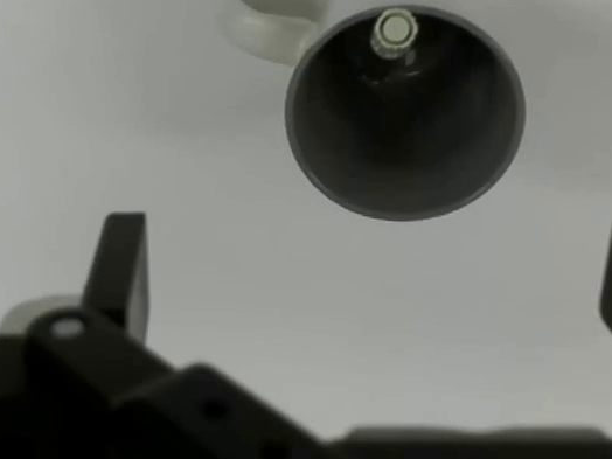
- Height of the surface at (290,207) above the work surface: 0.00 m.
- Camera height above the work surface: 0.41 m.
